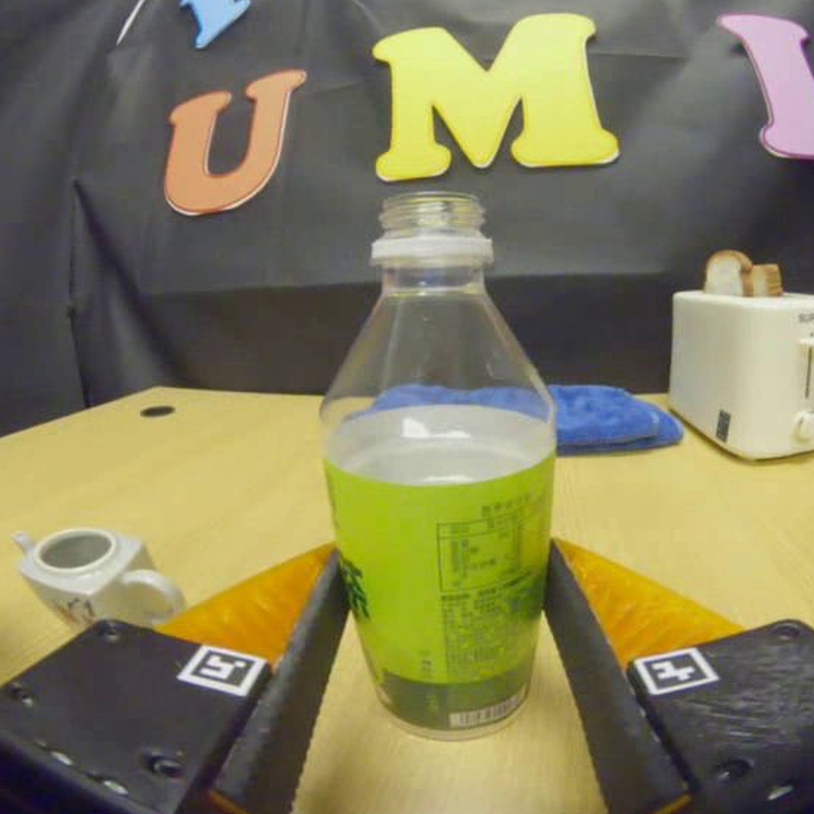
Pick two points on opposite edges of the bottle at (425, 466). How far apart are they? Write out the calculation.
Real size ≈ 5.5 cm
Edges: (327, 474), (553, 456)
Size in the image = √((553 − 327)² + (474 − 456)²) = 227 px
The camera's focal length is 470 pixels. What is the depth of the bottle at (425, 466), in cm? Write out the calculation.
Depth = focal length × real size ÷ size in the image = 470 × 5.5 ÷ 227 = 11.4 cm
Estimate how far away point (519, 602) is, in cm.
11.0
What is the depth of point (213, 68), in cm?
76.8
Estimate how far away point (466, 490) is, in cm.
9.8
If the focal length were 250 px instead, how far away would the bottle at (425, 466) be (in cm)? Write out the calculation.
Depth = focal length × real size ÷ size in the image = 250 × 5.5 ÷ 227 = 6.1 cm
